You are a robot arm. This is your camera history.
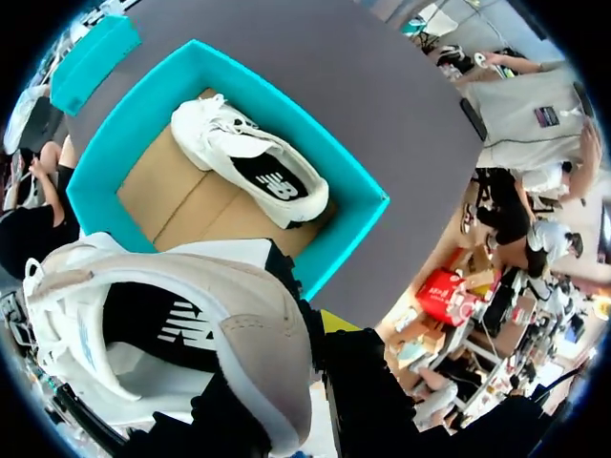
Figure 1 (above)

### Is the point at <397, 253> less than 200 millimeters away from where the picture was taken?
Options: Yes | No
No

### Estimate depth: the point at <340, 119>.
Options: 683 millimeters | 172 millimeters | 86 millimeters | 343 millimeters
343 millimeters

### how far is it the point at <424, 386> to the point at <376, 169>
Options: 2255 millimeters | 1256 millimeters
2255 millimeters

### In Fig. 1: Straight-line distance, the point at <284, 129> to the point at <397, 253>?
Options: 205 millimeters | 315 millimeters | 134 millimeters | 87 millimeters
315 millimeters

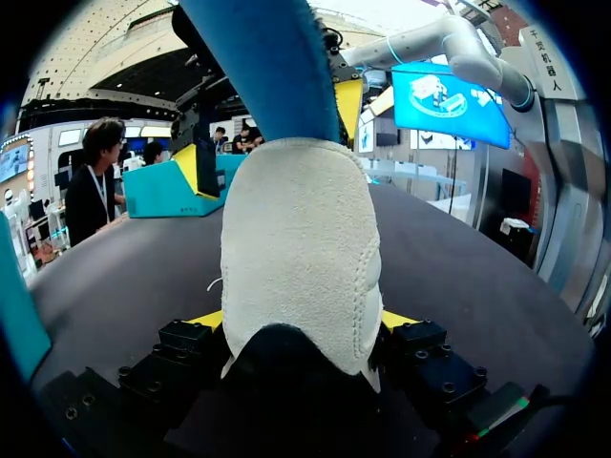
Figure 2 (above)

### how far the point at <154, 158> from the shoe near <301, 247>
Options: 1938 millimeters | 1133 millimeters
1938 millimeters

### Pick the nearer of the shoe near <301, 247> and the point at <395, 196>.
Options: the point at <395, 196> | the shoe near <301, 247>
the shoe near <301, 247>

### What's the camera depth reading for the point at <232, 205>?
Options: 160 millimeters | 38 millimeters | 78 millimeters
78 millimeters

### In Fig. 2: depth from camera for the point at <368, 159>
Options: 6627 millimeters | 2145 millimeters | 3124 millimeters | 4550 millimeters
2145 millimeters

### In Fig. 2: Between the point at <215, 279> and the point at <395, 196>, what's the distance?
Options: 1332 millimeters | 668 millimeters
668 millimeters

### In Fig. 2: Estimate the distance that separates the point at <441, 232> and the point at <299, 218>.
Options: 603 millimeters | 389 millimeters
389 millimeters

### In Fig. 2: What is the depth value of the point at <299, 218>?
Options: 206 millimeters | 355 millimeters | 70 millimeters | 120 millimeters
70 millimeters

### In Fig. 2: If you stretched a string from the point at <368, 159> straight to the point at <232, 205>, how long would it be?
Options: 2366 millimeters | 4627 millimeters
2366 millimeters

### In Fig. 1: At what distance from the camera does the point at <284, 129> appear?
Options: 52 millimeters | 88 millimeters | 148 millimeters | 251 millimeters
251 millimeters

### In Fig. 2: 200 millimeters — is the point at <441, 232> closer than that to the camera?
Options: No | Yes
No

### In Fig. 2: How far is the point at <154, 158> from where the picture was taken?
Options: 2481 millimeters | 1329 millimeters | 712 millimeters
1329 millimeters

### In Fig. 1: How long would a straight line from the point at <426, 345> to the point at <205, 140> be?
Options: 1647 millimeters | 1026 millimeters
1647 millimeters

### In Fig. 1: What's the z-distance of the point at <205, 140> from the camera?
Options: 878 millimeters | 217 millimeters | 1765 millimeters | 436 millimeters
217 millimeters

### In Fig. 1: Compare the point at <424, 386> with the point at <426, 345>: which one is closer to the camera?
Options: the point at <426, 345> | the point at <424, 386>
the point at <426, 345>

